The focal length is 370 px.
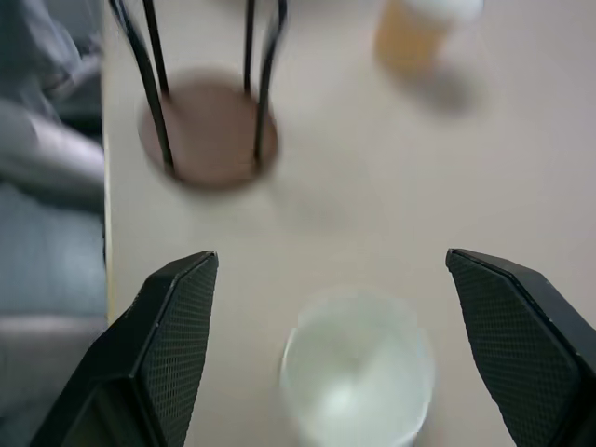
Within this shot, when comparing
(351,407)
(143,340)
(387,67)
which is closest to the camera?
(143,340)

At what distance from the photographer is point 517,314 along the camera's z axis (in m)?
0.071

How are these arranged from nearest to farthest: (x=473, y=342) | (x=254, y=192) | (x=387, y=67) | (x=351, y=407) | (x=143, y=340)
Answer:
(x=143, y=340), (x=473, y=342), (x=351, y=407), (x=254, y=192), (x=387, y=67)

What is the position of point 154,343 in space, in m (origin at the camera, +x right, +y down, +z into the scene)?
(-0.024, 0.020, 0.062)

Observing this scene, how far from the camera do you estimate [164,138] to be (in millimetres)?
232

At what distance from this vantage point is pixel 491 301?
0.265ft

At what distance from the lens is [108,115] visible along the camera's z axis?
0.282 m

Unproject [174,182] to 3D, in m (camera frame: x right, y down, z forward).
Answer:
(-0.088, -0.030, 0.273)

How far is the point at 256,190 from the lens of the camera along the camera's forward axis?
0.285 m

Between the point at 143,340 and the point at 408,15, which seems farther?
the point at 408,15

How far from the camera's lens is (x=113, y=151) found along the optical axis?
273mm

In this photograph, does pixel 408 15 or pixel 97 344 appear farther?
pixel 408 15

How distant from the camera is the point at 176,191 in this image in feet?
0.888

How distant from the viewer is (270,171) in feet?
0.962

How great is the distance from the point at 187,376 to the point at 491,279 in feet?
0.224

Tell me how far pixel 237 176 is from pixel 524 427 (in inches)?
9.33

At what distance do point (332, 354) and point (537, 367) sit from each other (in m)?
0.185

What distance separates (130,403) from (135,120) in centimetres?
27.0

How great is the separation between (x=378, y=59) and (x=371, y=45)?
2.2cm

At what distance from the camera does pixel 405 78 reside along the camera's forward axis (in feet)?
1.177

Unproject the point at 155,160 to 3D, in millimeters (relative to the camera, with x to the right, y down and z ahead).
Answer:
(-100, -46, 266)

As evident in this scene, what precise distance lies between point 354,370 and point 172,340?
0.193 meters

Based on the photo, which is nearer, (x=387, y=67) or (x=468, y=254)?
(x=468, y=254)
